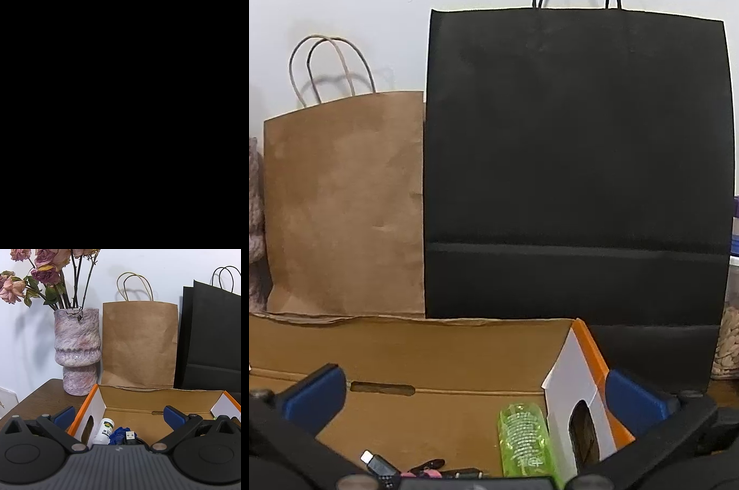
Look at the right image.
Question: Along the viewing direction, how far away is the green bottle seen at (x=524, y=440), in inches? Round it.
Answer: 9

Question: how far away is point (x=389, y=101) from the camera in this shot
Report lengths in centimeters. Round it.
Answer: 36

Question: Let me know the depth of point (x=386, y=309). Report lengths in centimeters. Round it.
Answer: 37

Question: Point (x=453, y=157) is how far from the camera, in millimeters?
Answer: 309

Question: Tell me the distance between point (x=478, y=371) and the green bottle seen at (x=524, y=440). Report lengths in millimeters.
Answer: 102

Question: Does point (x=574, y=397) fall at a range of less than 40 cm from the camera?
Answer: Yes.

